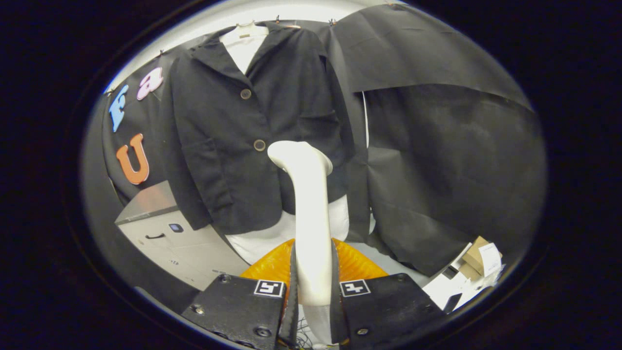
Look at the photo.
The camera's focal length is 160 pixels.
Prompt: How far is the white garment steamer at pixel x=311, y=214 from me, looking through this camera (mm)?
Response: About 127 mm from the camera.

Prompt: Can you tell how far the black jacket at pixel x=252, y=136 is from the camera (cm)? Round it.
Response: Close to 29 cm.

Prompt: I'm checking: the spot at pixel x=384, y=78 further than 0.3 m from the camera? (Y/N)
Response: Y

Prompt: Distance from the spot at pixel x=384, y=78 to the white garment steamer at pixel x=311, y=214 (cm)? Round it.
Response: approx 75 cm

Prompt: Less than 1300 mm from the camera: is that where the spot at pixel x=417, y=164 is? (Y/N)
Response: Y

